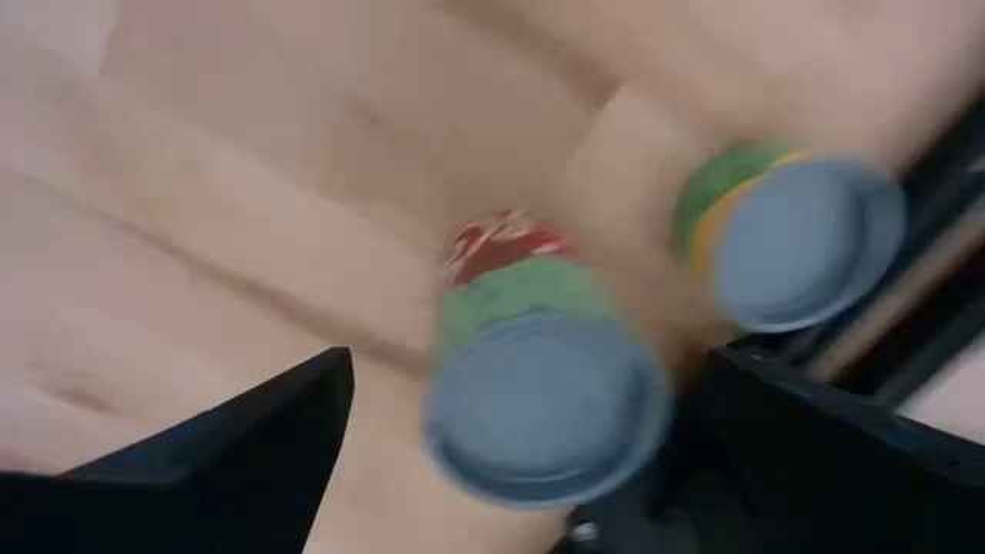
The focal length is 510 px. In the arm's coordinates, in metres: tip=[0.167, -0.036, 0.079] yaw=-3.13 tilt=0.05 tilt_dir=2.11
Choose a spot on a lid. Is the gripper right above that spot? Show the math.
Lid: at (548, 400)
Going straight down, the gripper lands at: (525, 301)
Gap right in the picture: about 0.008 m
Gap up in the picture: about -0.029 m
Picture right, in the arm's axes = (cos(yaw), sin(yaw)) = (cos(-3.13), sin(-3.13)) = (-1.000, -0.012)
Picture up, in the arm's axes = (-sin(yaw), cos(yaw)) = (0.012, -1.000)
Move = gap right * picture right + gap up * picture up = 0.008 * (-1.000, -0.012) + (-0.029) * (0.012, -1.000) = (-0.008, 0.029) m
Goal = tip + move = (0.167, -0.036) + (-0.008, 0.029) = (0.159, -0.007) m
Distance to move = sqrt((-0.008)^2 + 0.029^2) = 0.030 m
Lined up (within 0.02 m)? 0.030 >= 0.02, so no
